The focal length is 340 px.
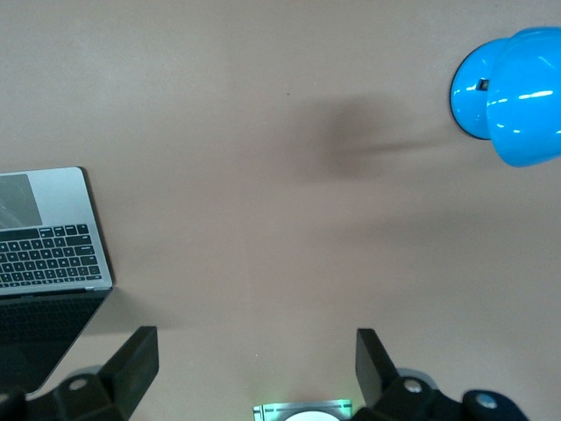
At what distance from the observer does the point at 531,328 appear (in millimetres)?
624

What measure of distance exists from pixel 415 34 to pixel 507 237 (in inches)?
14.33

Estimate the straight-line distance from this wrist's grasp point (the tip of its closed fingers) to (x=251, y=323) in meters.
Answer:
0.470

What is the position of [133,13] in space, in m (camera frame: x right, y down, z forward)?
(-0.205, -0.273, 0.462)

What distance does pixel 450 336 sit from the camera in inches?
24.65

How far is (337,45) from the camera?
0.479 meters

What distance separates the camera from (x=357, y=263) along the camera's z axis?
0.579 meters

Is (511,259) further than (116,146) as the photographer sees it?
Yes

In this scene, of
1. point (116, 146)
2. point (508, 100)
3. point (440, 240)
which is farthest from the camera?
point (440, 240)

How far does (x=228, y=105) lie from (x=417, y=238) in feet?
1.222

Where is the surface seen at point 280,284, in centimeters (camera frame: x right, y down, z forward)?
(-0.5, 12.6, 58.8)

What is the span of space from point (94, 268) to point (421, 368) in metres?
0.623

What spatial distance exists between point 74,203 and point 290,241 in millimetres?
349

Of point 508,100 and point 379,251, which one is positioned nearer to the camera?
point 508,100

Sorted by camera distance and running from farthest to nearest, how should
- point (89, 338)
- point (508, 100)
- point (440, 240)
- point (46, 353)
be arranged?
point (89, 338)
point (440, 240)
point (46, 353)
point (508, 100)

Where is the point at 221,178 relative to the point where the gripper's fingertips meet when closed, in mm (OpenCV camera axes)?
(-85, -112, 368)

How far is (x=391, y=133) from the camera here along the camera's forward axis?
20.33 inches

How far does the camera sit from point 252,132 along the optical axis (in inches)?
20.15

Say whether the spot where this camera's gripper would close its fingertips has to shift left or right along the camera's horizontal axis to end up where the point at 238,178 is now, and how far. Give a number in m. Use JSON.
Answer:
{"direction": "left", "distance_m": 0.058}

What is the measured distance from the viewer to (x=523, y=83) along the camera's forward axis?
27.3 centimetres

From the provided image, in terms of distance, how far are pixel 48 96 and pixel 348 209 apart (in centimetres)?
48.1

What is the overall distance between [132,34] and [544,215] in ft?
2.296

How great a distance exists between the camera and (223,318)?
607 millimetres

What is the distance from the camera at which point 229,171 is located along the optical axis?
0.528m

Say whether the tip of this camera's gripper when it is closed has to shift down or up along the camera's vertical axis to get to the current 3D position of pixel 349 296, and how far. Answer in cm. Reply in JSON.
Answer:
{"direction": "down", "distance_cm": 9.0}

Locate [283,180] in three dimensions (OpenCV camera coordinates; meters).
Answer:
(0.001, -0.050, 0.534)

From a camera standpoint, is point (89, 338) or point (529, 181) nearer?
point (529, 181)
